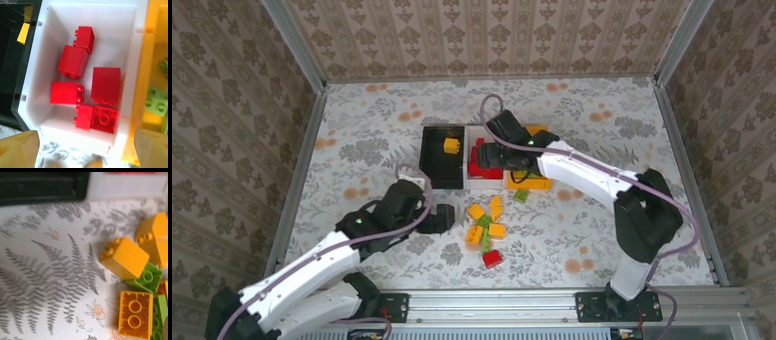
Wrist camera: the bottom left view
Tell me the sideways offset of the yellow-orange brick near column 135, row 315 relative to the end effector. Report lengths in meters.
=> For the yellow-orange brick near column 135, row 315: 0.071 m right.
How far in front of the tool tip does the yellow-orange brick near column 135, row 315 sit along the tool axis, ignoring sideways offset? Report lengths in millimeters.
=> Around 84 mm to go.
